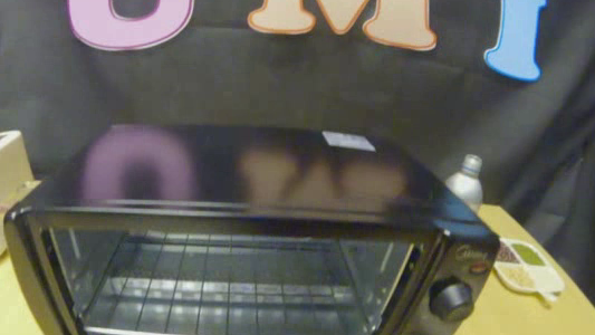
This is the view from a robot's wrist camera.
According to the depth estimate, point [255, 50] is 66.4 cm from the camera.
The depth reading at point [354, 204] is 24.3 cm.
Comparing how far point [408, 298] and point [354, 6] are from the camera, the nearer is point [408, 298].
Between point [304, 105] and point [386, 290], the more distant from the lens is point [304, 105].
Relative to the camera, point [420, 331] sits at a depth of 25.5 cm.
